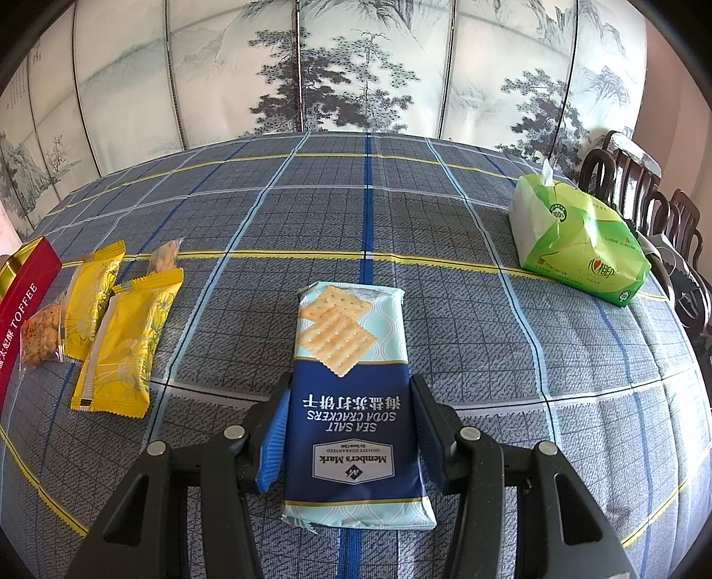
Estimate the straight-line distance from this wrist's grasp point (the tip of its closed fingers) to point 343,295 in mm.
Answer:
44

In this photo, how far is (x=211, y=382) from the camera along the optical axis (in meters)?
0.124

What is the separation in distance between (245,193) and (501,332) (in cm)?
26.2

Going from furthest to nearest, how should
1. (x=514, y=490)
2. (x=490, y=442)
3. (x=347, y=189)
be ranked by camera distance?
1. (x=347, y=189)
2. (x=514, y=490)
3. (x=490, y=442)

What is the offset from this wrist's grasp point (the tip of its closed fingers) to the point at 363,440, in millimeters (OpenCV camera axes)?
(4, 12, -37)

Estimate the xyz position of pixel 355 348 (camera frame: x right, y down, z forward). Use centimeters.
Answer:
(0.2, 1.8, 11.8)

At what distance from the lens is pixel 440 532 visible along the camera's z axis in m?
0.079

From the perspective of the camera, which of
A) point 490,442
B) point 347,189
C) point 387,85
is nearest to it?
point 490,442

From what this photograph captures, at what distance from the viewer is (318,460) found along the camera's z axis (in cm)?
8.7

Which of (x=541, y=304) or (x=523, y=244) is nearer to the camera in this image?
(x=541, y=304)

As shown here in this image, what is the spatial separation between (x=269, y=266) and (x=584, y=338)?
0.232 m

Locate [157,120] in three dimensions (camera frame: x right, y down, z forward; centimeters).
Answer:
(-74.4, -72.3, 66.0)

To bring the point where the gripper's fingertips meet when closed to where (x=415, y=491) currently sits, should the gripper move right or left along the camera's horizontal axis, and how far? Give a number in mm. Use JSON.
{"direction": "right", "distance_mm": 22}

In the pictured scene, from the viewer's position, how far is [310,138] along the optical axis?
0.384 m

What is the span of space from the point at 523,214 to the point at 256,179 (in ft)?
0.910

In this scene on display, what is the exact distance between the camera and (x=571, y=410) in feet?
0.358

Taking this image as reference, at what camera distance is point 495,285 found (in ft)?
0.565

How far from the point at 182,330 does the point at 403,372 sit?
129 millimetres

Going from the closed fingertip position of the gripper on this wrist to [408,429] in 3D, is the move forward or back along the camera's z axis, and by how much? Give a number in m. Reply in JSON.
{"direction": "back", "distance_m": 0.034}

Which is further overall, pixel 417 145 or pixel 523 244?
pixel 417 145

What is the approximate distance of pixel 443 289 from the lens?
16.8 centimetres

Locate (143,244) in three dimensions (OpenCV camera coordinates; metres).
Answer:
(-0.199, -0.062, 0.203)

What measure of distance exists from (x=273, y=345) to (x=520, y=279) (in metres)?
0.178

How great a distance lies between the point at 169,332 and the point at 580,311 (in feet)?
0.962

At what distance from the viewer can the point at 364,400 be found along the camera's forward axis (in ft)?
0.336

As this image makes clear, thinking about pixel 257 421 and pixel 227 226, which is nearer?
pixel 257 421

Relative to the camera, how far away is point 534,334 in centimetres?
14.4
